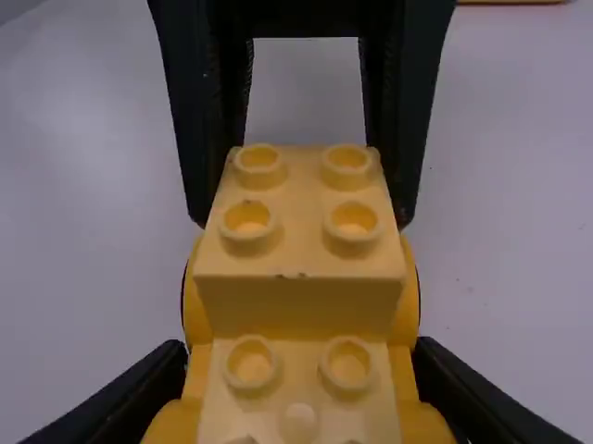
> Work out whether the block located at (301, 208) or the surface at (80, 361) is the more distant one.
Measured from the camera, the farther of the block located at (301, 208) and the surface at (80, 361) is the surface at (80, 361).
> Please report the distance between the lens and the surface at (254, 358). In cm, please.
Looking through the camera, the surface at (254, 358) is about 6.3 cm away.
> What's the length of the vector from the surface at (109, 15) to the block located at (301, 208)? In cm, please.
distance from the surface at (109, 15) to the block located at (301, 208) is roughly 37.0 cm
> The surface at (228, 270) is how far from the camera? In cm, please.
From the viewpoint of this photo, the surface at (228, 270) is 5.9 cm away.
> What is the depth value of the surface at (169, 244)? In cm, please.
From the viewpoint of this photo, the surface at (169, 244) is 13.7 cm away.
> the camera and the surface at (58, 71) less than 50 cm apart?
Yes.
